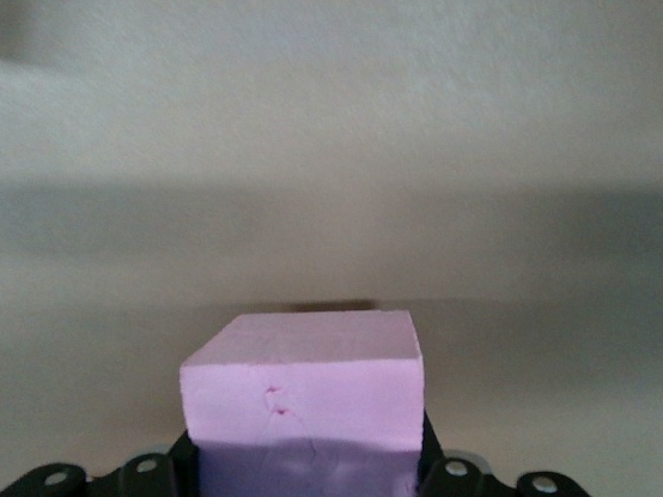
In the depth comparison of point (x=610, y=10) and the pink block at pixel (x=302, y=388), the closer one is the pink block at pixel (x=302, y=388).
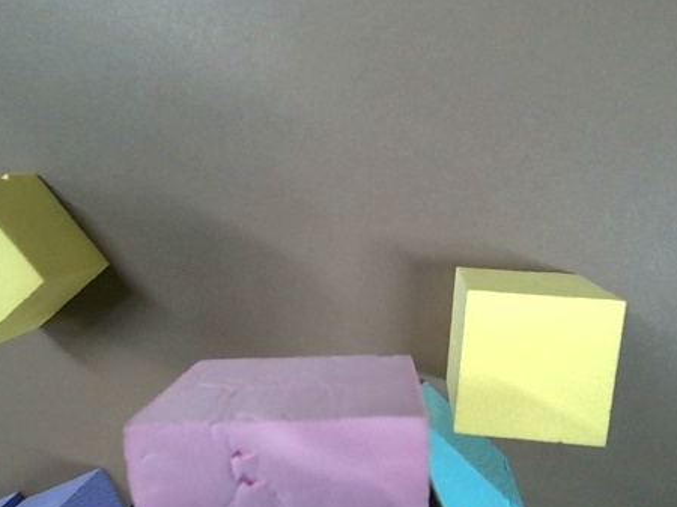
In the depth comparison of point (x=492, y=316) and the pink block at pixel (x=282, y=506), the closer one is the pink block at pixel (x=282, y=506).
